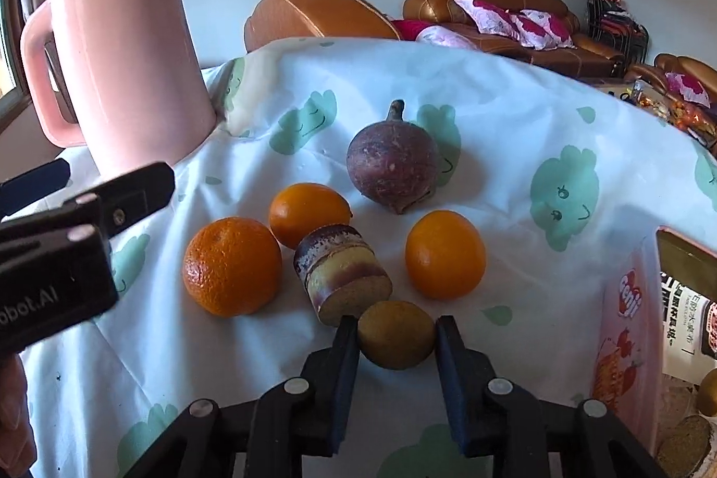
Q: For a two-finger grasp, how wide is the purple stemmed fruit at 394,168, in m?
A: That'd be about 0.05 meters.
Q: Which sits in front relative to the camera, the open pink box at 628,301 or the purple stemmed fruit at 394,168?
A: The open pink box is in front.
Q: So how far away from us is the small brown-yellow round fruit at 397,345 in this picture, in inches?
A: Looks like 4 inches.
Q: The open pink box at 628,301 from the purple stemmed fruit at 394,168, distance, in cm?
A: Approximately 13 centimeters.
